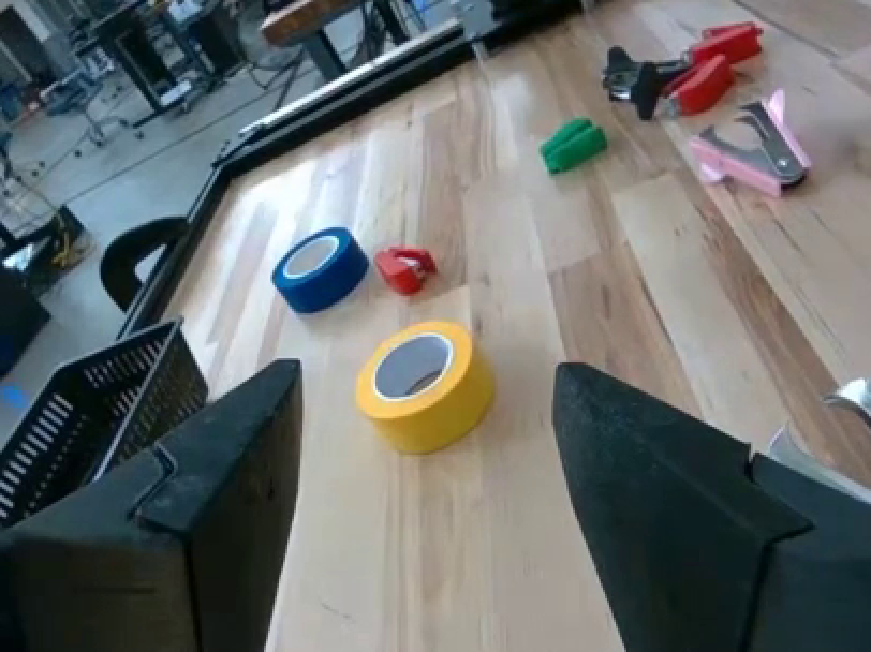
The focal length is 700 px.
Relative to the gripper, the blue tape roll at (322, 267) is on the left.
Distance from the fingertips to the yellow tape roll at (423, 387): eight inches.
